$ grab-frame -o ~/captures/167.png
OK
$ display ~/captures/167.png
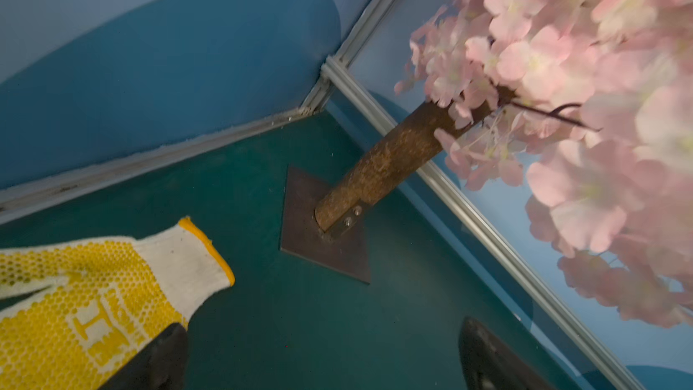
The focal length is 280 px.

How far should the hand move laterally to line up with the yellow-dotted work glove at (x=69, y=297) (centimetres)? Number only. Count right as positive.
-16.8
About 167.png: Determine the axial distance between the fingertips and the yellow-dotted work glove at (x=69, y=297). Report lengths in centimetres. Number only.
6.7
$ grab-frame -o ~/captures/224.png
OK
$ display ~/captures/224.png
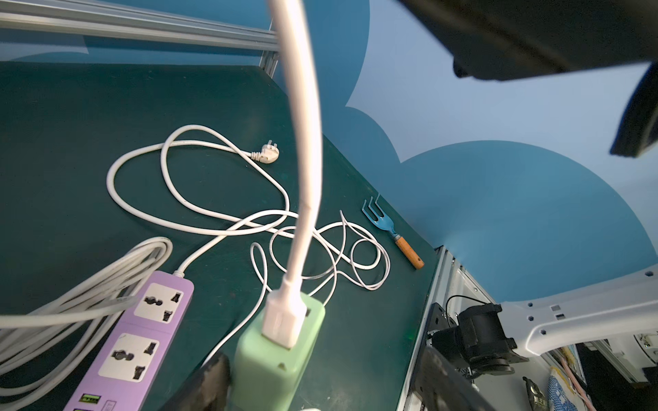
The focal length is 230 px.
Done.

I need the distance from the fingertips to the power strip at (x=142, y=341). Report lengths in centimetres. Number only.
21.8
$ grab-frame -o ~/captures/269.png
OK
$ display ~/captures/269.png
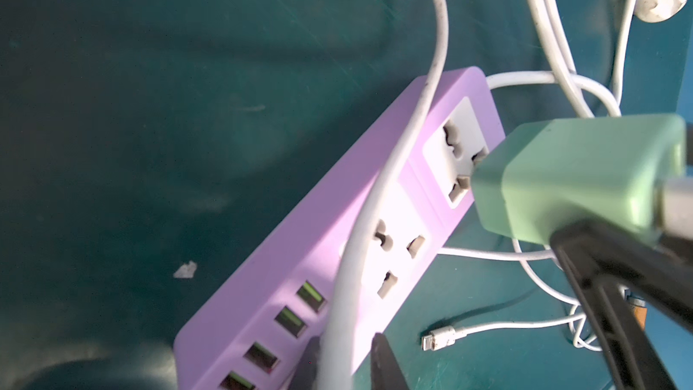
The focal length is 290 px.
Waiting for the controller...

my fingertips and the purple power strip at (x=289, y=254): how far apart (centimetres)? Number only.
3.3
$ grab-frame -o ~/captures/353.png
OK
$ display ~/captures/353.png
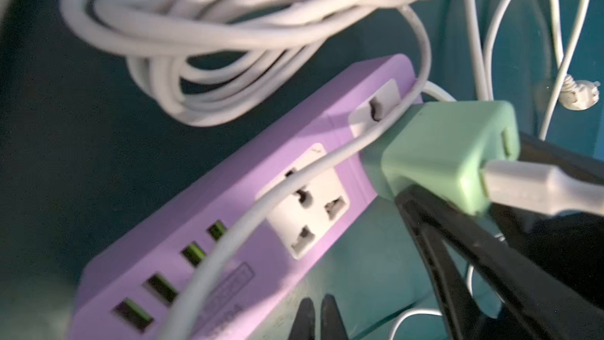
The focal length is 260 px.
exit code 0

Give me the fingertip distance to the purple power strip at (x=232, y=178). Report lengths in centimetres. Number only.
5.2
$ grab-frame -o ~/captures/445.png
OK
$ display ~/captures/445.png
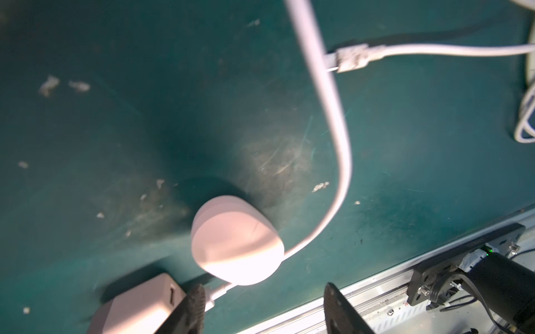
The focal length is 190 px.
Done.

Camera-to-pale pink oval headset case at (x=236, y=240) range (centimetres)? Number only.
10.0
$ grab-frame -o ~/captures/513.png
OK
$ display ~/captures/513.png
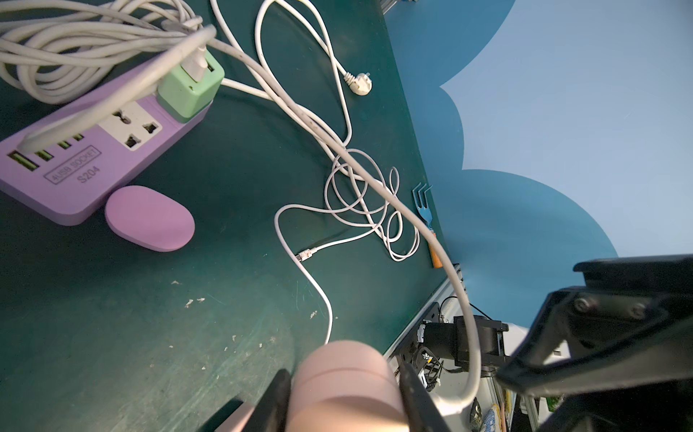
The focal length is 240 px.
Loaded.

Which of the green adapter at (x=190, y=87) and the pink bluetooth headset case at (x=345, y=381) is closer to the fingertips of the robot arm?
pink bluetooth headset case
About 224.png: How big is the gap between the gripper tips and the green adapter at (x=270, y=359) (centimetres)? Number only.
2.7
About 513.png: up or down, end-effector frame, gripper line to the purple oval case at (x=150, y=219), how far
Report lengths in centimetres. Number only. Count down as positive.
-1.3
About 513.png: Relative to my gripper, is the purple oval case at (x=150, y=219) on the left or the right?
left
